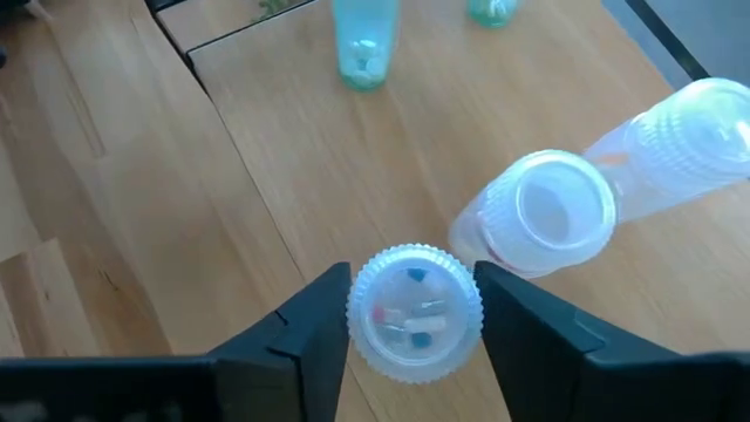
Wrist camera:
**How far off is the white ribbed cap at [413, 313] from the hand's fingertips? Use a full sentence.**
The white ribbed cap at [413, 313] sits 0.9 inches from the gripper's fingertips.

